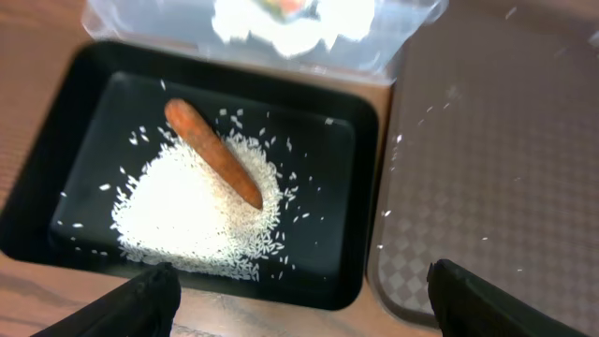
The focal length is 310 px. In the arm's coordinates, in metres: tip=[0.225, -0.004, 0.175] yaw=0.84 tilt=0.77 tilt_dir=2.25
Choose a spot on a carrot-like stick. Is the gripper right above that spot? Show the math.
Carrot-like stick: at (185, 121)
Spot straight below the gripper: (267, 267)
Gap right in the picture ≈ -0.076 m
Gap up in the picture ≈ 0.120 m
Picture right, in the arm's axes = (cos(yaw), sin(yaw)) = (cos(0.84), sin(0.84)) = (0.667, 0.745)
Picture up, in the arm's axes = (-sin(yaw), cos(yaw)) = (-0.745, 0.667)
Move = gap right × picture right + gap up × picture up = -0.076 × (0.667, 0.745) + 0.120 × (-0.745, 0.667) = (-0.140, 0.023) m
New position = tip + move = (0.225, -0.004) + (-0.140, 0.023) = (0.085, 0.019) m
Distance to move = √((-0.140)² + 0.023²) = 0.142 m
Lined up (within 0.02 m)? 0.142 ≥ 0.02, so no
